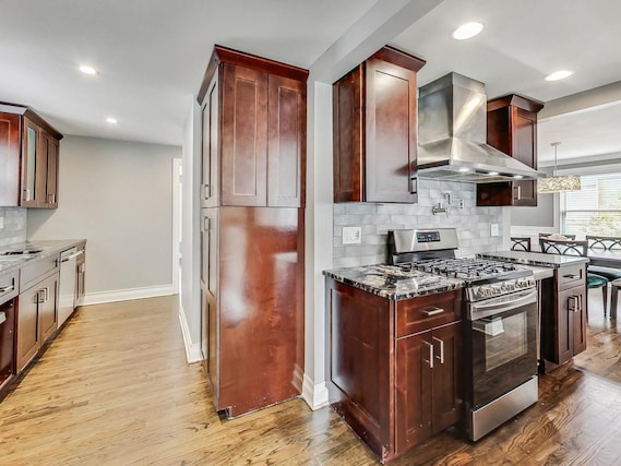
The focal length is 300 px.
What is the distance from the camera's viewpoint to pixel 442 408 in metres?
1.73

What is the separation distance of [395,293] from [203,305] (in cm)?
159

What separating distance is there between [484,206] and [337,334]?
2006 millimetres

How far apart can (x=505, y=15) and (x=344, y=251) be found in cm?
162

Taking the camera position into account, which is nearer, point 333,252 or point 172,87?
point 333,252

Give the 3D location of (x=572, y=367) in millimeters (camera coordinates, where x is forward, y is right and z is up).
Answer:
(2663, 2207, -1136)

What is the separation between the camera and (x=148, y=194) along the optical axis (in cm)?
446

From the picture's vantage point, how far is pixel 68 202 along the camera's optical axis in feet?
13.2

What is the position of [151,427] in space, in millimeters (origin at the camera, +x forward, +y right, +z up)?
(1825, -989, -1203)

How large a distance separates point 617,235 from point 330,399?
6.76m

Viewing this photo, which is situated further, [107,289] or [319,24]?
[107,289]

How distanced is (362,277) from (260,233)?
2.44 ft

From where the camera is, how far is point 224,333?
194 cm

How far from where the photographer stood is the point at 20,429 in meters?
1.76

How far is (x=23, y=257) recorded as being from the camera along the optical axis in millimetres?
2411

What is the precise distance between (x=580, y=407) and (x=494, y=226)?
1.62 metres

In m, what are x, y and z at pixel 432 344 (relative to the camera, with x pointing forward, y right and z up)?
(1.68, 0.66, -0.61)

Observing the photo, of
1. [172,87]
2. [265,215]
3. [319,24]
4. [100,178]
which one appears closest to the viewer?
[319,24]

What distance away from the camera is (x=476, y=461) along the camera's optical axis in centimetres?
165

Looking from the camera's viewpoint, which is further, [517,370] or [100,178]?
[100,178]

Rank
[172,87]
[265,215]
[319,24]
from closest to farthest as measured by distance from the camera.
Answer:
1. [319,24]
2. [265,215]
3. [172,87]

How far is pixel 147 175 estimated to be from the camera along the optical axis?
4440 mm

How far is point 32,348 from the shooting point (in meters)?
2.39
